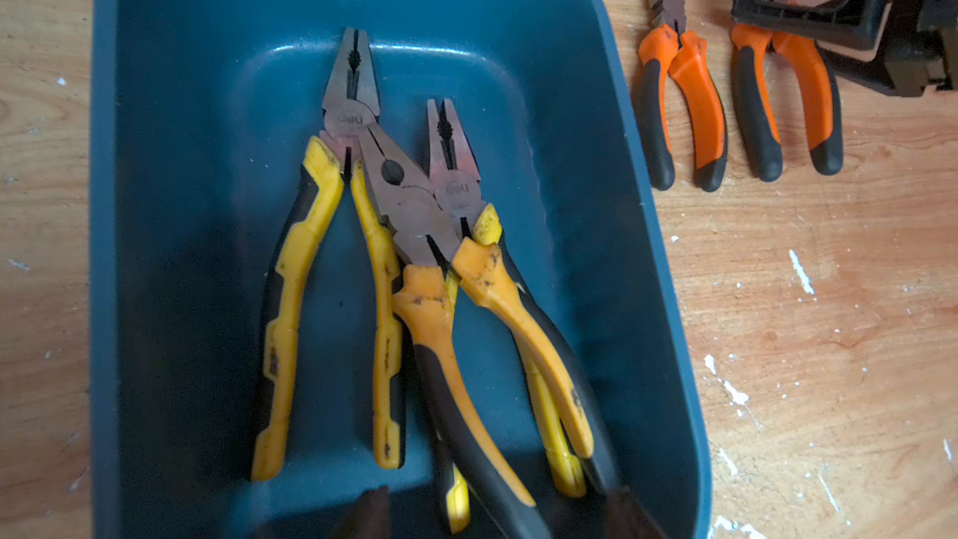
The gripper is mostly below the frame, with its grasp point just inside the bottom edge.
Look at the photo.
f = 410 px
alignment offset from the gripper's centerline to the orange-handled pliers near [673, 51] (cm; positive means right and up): (10.5, 8.9)
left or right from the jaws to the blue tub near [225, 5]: left
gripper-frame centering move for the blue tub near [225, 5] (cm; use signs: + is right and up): (-10.0, 10.3)
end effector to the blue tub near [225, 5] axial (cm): 11.9
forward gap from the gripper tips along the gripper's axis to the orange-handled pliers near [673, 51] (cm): 20.1
